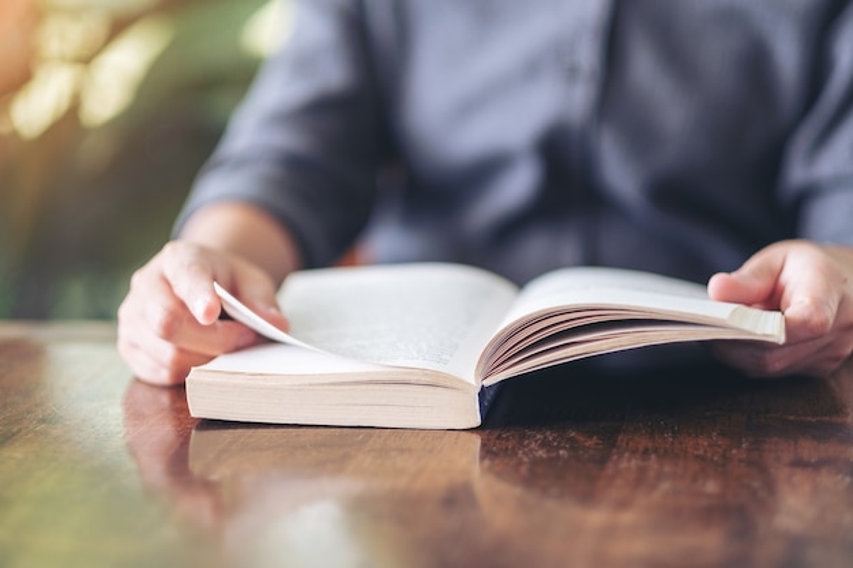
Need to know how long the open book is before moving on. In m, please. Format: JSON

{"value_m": 0.240}

